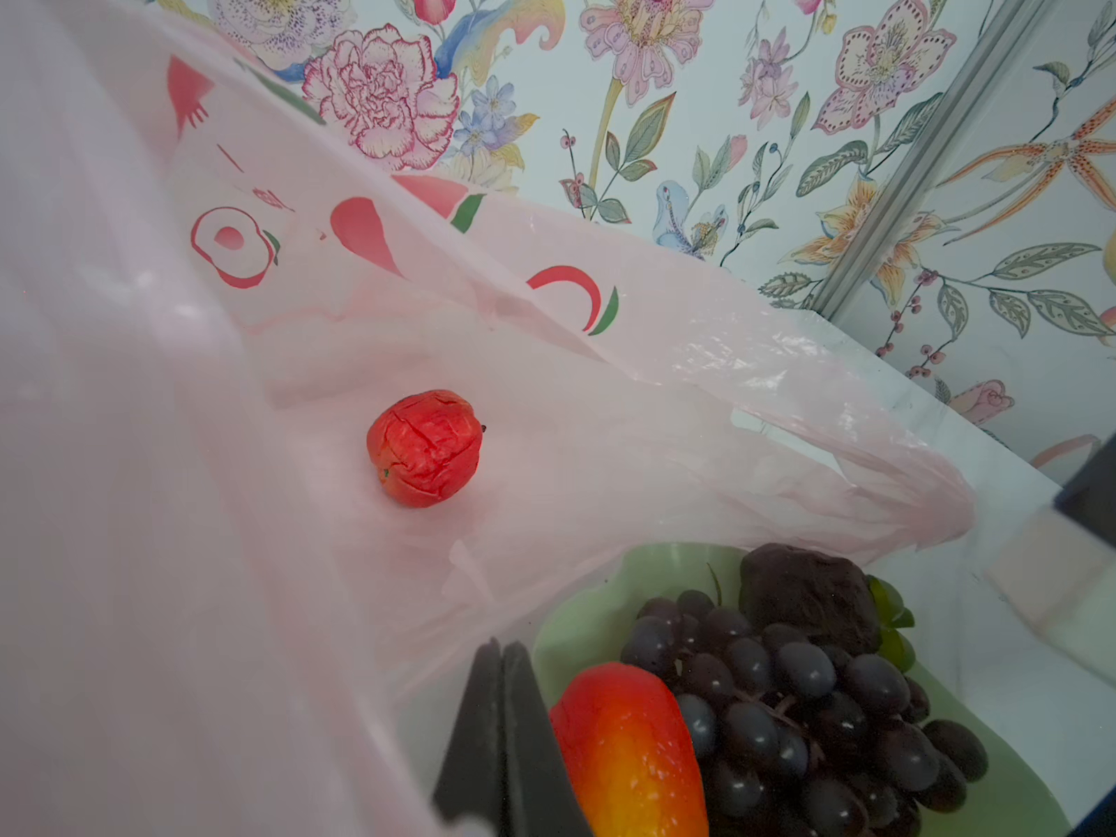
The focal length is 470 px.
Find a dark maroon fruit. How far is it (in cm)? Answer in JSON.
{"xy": [808, 593], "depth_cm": 20.6}
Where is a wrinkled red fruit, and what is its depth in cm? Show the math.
Position in the image: (426, 448)
Endpoints: (378, 478), (476, 418)
Apparent span = sqrt((476 - 378)**2 + (478 - 418)**2) = 115 px
Real span ~ 6.8 cm
Distance from the camera = focal length * real span / apparent span = 470 * 6.8 / 115 = 27.8 cm
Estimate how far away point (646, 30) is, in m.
0.514
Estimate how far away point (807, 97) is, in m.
0.607
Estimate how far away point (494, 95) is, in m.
0.509
